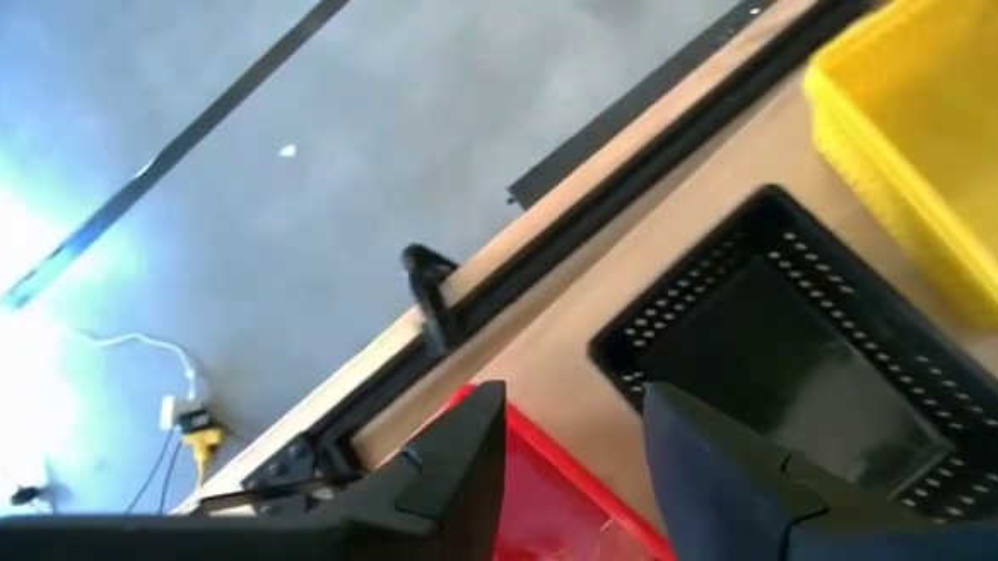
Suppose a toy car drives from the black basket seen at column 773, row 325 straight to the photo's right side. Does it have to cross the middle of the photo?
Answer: no
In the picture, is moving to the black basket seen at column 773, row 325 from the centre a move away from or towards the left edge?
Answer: away from
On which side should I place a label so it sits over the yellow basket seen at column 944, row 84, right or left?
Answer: right
